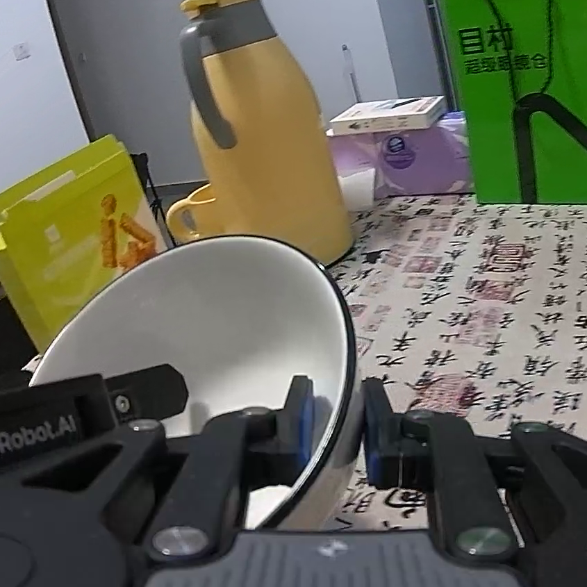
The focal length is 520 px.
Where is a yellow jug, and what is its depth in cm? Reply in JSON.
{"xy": [253, 110], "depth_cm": 49.5}
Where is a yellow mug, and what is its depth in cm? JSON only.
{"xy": [195, 216], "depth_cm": 69.2}
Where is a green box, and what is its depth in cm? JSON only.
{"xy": [524, 34], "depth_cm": 51.3}
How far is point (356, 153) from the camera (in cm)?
70.7
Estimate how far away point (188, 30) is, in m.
0.433
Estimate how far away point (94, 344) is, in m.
0.164
